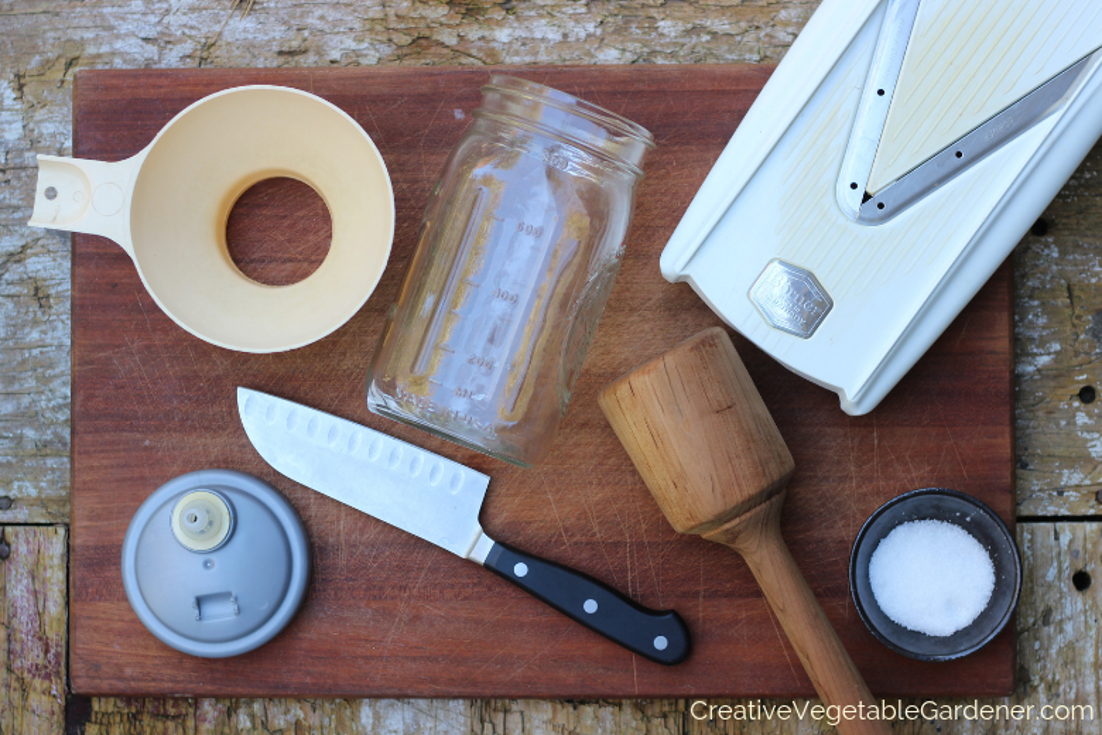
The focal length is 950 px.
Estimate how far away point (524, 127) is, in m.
0.425
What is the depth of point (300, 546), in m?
0.460
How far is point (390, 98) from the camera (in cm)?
46.6
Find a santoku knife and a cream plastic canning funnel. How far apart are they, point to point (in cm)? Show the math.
Santoku knife: pixel (441, 515), depth ≈ 45.9 cm
Cream plastic canning funnel: pixel (202, 200), depth ≈ 45.6 cm
Offset in the image plane ≈ 19.0 cm
Depth offset = 45.9 - 45.6 = 0.3 cm
Distance = sqrt(offset in the image plane^2 + depth offset^2) = sqrt(19.0^2 + 0.3^2) = 19.0 cm
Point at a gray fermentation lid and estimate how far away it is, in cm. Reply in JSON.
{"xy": [215, 563], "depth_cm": 44.7}
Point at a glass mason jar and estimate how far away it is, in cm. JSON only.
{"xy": [512, 270], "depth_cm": 43.2}
